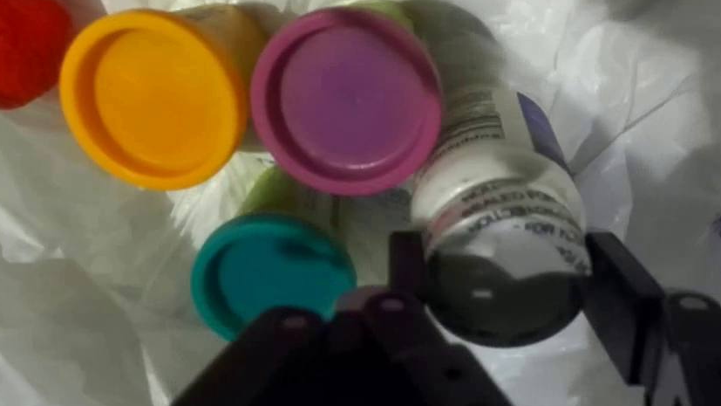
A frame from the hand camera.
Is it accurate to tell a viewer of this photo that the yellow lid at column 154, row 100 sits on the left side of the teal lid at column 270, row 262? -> Yes.
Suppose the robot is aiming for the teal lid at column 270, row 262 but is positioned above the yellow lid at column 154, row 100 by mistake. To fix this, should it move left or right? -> Right.
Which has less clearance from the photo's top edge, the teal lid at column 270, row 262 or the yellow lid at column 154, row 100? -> The yellow lid.
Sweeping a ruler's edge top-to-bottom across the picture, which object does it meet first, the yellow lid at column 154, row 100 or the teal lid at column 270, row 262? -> The yellow lid.
